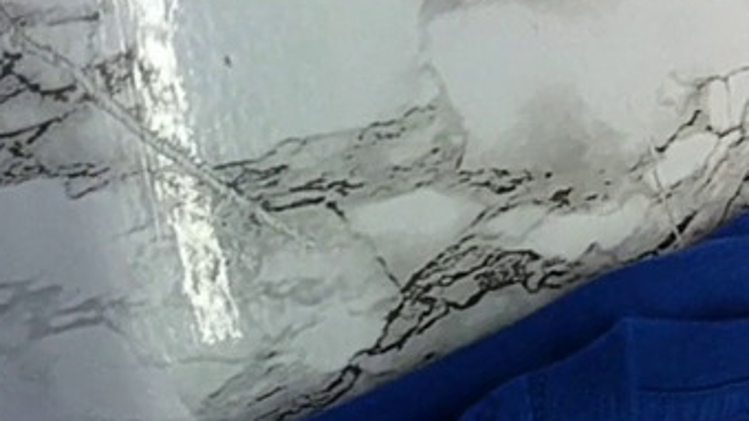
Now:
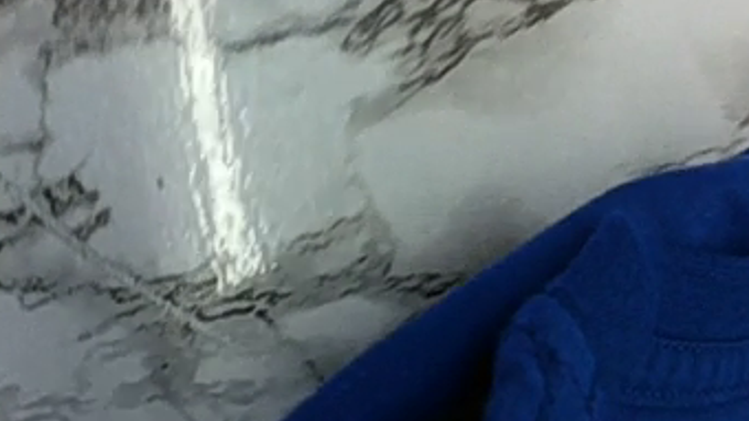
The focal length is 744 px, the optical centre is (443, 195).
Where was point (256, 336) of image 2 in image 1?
[325, 229]
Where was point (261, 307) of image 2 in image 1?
[331, 198]
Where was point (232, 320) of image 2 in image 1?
[300, 211]
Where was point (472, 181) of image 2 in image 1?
[539, 78]
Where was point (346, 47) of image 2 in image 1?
out of view
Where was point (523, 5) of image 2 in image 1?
out of view
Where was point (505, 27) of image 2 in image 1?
out of view
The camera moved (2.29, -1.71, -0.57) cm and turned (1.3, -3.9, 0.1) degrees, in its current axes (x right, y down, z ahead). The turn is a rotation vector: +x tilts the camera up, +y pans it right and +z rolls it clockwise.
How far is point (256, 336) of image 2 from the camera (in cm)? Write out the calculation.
In image 1: (325, 229)
Lens distortion: small
Corrected for the turn = (325, 229) rotated by (-1.3, 3.9, -0.1) degrees = (376, 246)
Disparity in x = 376 − 256 = 120 px
Pixels from centre = 376 − 443 = -67 px
Depth = (focal length × move right − pixels from centre × move ahead) / disparity = (744 × 2.29 − (-67) × (-0.57)) / 120 = (1703.76 − 38.19) / 120 = 1665.57 / 120 = 13.9 cm
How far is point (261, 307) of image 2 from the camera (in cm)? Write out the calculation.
In image 1: (331, 198)
Lens distortion: small
Corrected for the turn = (331, 198) rotated by (-1.3, 3.9, -0.1) degrees = (382, 215)
Disparity in x = 382 − 261 = 121 px
Pixels from centre = 382 − 443 = -61 px
Depth = (focal length × move right − pixels from centre × move ahead) / disparity = (744 × 2.29 − (-61) × (-0.57)) / 121 = (1703.76 − 34.77) / 121 = 1668.99 / 121 = 13.8 cm
